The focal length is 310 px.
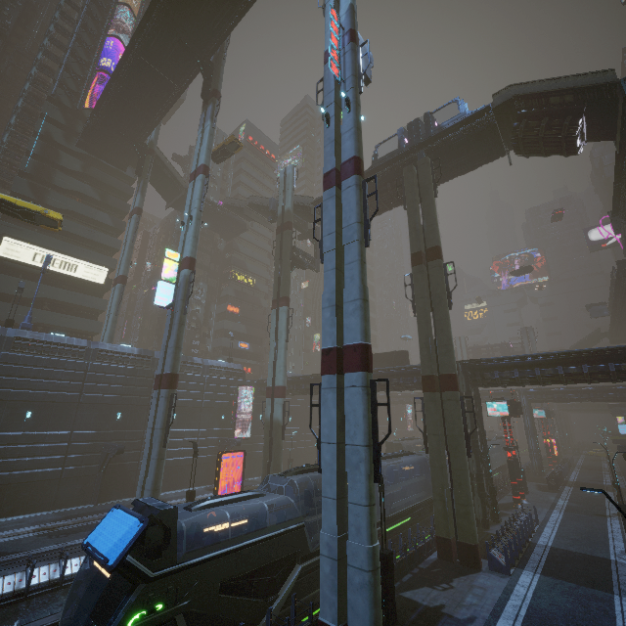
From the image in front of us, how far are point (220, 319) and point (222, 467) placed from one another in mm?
24780

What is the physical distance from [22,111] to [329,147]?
177ft

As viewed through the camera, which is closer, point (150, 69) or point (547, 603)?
point (547, 603)

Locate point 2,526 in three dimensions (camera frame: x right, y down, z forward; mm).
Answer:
(-21270, 14638, 21438)

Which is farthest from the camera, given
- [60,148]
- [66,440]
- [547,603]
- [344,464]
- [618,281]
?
[60,148]

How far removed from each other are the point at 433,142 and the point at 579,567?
1190 inches

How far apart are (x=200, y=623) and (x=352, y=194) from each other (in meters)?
16.6

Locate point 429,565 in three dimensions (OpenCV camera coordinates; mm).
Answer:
(6296, 13619, 16859)

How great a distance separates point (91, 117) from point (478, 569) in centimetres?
5643

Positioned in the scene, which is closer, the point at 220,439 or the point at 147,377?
the point at 147,377

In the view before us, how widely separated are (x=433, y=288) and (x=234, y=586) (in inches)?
750

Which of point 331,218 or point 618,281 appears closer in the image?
point 331,218

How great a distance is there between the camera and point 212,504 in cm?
1154

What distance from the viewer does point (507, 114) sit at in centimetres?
2444

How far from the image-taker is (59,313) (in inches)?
1465

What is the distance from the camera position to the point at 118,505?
10.3 meters

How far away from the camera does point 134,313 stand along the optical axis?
64.1 meters

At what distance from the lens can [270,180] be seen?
226 ft

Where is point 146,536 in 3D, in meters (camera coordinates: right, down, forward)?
(-4.86, 6.52, 9.12)

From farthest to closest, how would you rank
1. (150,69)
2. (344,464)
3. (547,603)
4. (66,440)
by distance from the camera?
1. (150,69)
2. (66,440)
3. (547,603)
4. (344,464)

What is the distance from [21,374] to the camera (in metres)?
25.2

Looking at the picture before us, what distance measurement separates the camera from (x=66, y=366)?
1081 inches

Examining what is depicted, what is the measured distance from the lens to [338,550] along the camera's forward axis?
34.6 ft
